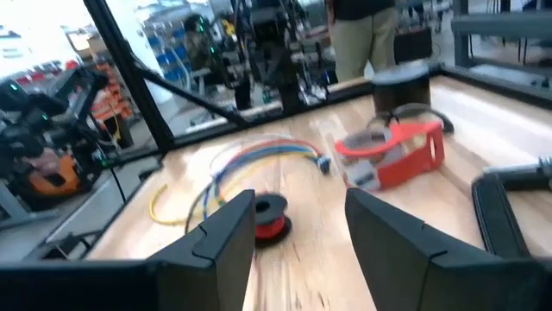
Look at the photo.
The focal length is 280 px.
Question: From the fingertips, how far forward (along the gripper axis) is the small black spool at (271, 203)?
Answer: 20.5 cm

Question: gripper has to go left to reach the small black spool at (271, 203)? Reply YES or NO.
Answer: YES

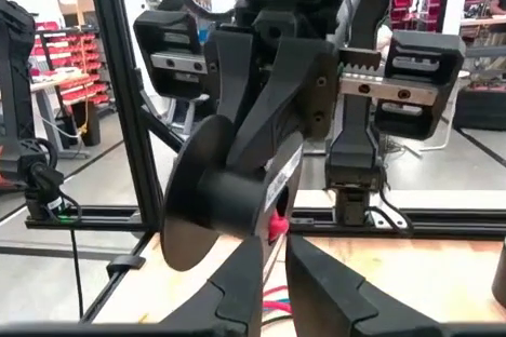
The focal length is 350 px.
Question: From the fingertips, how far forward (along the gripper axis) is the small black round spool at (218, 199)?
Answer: 3.0 cm

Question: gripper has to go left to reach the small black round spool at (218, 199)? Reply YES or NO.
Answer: YES

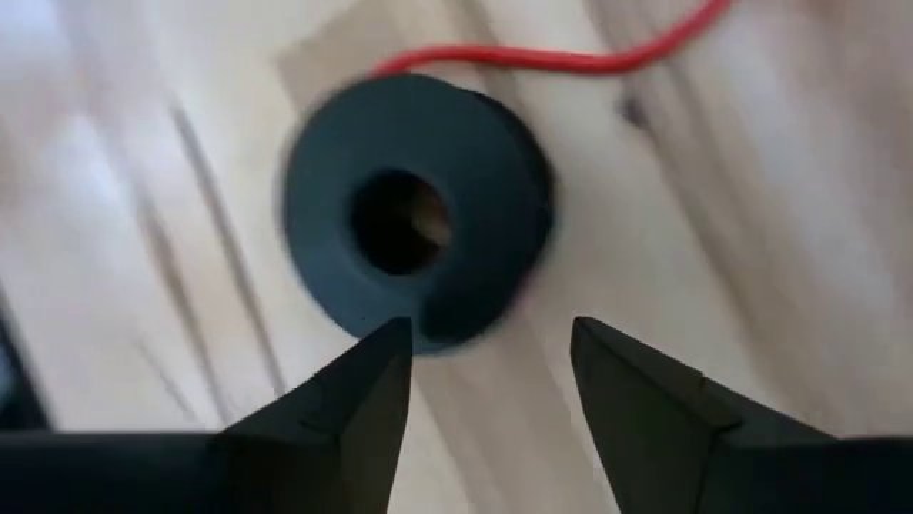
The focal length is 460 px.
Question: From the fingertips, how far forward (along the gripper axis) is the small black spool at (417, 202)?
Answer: 3.8 cm

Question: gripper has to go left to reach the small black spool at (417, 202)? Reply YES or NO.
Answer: YES

